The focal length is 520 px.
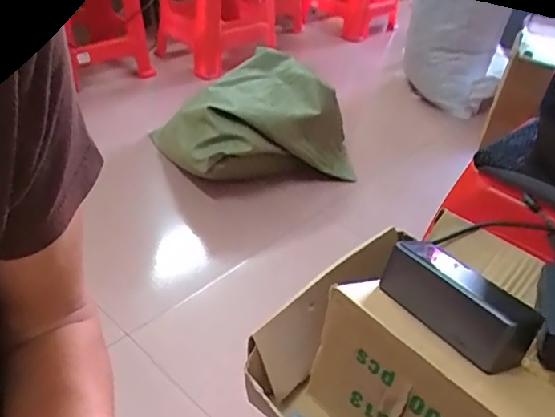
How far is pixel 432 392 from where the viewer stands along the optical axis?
1.289ft

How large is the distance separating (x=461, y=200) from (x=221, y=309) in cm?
110.9

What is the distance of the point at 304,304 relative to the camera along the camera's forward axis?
0.54 meters

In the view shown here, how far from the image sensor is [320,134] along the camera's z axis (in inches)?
52.77

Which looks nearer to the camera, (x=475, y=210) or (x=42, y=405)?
(x=42, y=405)

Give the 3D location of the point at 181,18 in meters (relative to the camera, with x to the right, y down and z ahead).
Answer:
(-0.321, -0.639, 1.732)

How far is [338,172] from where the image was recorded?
1395 millimetres

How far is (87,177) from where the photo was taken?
29.9 cm

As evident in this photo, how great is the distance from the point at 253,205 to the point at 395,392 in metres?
1.03

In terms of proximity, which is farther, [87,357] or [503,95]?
[503,95]

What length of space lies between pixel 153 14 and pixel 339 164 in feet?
3.35

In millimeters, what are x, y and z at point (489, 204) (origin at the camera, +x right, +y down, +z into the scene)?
(289, -5, 704)

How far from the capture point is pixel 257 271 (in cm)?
165.0

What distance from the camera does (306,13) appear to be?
82.06 inches

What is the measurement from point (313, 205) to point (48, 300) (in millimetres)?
1081

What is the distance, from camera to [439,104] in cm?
159.8

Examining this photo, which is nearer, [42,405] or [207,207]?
[42,405]

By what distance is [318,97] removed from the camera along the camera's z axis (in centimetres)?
124.5

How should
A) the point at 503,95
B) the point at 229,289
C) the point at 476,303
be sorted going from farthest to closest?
the point at 229,289 > the point at 503,95 > the point at 476,303

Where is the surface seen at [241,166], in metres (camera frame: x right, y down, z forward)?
(-0.093, -0.107, 1.310)

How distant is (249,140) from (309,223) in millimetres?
320

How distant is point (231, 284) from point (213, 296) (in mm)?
91

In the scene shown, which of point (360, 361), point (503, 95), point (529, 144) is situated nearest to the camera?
point (360, 361)
